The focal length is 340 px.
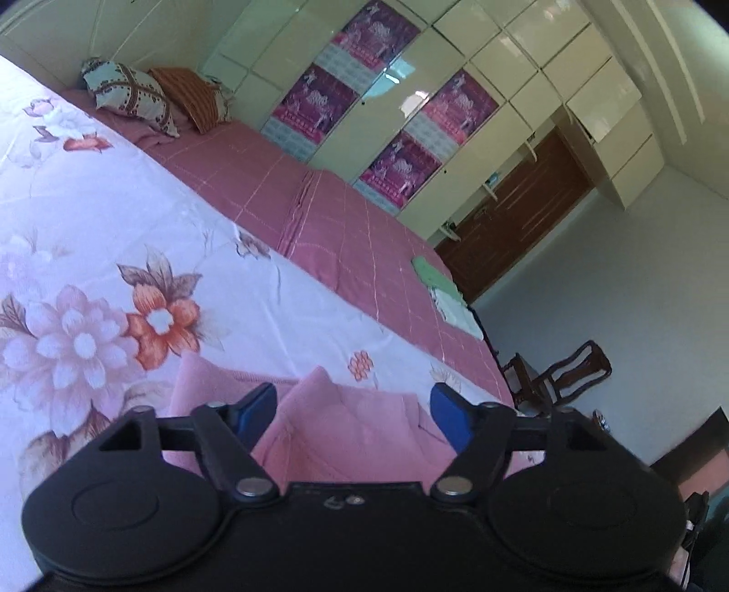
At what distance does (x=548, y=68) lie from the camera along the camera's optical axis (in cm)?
164.6

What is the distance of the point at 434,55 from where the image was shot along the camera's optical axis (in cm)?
167.0

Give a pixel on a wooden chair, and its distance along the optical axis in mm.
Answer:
[565, 374], 2285 mm

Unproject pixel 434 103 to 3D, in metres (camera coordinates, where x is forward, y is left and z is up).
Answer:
(1.891, -0.517, 1.359)

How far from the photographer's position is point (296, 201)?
123.3 cm

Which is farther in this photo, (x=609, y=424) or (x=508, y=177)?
(x=508, y=177)

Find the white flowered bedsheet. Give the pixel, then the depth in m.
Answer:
(91,237), 0.169 m

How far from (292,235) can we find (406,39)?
166.7cm

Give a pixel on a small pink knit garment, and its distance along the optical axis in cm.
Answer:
(346, 433), 21.9 cm

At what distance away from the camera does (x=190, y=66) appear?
1.347 m

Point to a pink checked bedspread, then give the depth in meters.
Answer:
[319,219], 1.139 meters

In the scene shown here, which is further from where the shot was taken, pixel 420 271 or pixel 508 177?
pixel 508 177

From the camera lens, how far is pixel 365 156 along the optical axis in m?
2.109

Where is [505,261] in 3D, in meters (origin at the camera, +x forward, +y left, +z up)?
(3.192, -1.515, 0.503)

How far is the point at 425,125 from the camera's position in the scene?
1.987 m

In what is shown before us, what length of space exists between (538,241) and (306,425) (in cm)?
352.1

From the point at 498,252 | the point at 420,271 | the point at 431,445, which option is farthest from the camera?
the point at 498,252

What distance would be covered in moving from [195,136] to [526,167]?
2678 mm

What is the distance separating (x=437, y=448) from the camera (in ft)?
0.914

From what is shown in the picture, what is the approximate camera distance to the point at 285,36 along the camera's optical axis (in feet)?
5.087

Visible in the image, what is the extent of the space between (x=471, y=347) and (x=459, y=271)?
2101 millimetres
